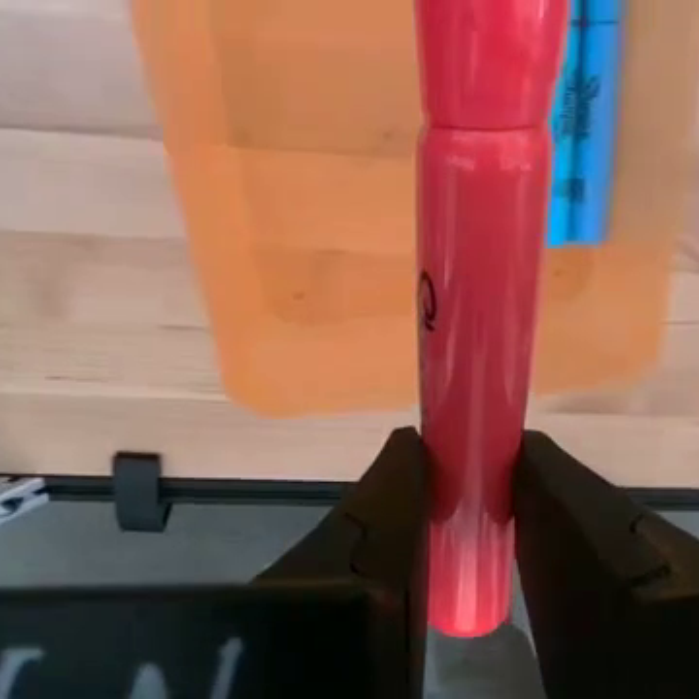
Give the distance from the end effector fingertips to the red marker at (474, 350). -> 32 mm
